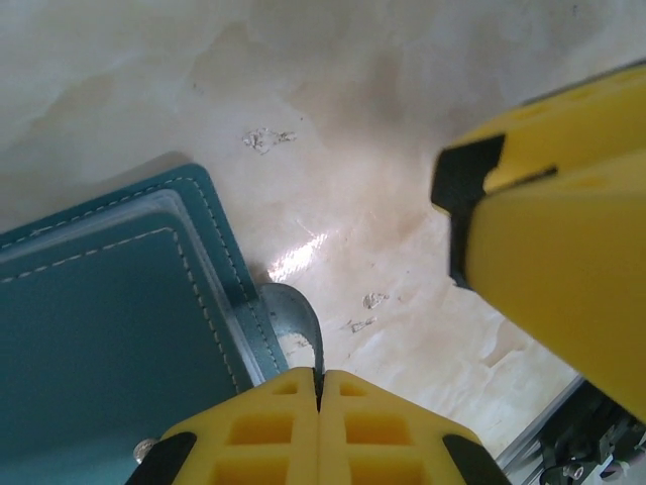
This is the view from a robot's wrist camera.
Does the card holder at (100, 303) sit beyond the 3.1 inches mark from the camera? Yes.
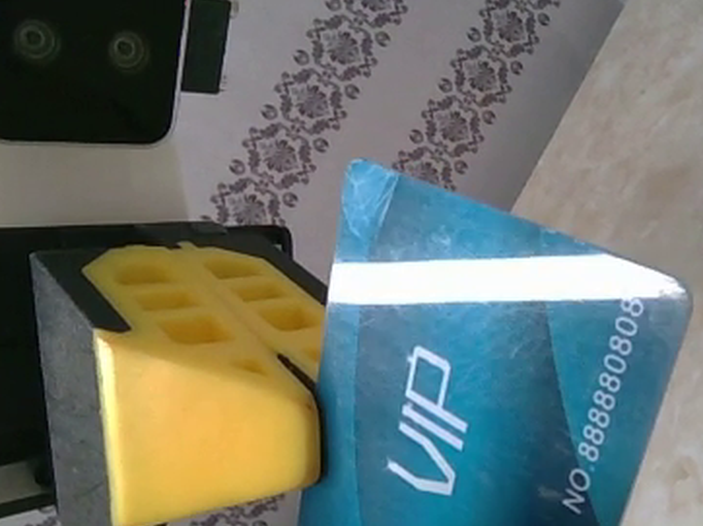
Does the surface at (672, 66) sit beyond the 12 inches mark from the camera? Yes.
